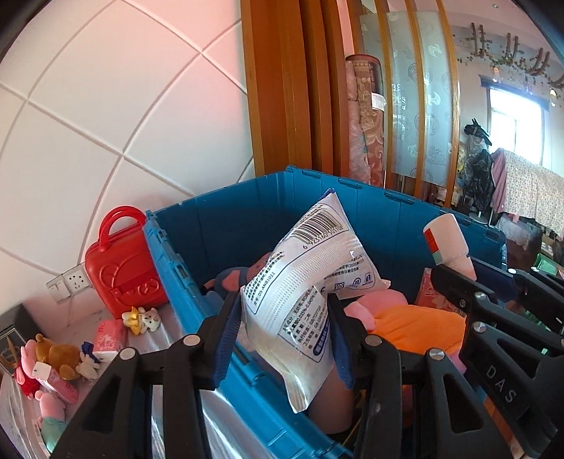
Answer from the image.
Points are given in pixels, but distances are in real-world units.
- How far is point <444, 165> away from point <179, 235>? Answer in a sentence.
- Going straight from point <444, 165> to point <179, 235> covers 1247 mm.
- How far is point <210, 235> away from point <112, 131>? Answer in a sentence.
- Going straight from point <210, 235> to point <112, 131> covers 417 mm.
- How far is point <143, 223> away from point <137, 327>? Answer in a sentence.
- Going straight from point <143, 223> to point <137, 327> covers 268 mm.
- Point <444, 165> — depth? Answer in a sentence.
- Along the camera's viewing axis, point <444, 165> is 924 mm out.
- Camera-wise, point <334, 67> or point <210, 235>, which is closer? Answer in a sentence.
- Of point <210, 235> and point <334, 67>, the one nearer the lens is point <210, 235>.
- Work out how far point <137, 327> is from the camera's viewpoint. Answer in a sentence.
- From the lens, point <137, 327> is about 443 mm away.
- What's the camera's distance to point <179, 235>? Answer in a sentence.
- The camera's distance to point <179, 235> comes out to 484 mm.
